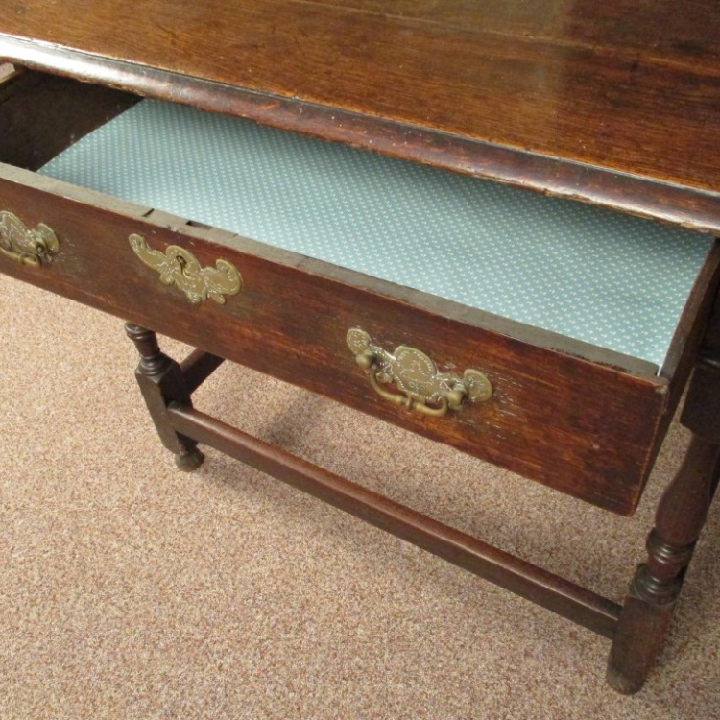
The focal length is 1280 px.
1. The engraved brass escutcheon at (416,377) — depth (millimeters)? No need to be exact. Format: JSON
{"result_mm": 996}
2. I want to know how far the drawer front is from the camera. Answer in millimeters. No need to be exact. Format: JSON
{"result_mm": 1029}
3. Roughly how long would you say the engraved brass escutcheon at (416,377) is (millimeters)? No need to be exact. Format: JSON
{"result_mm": 116}
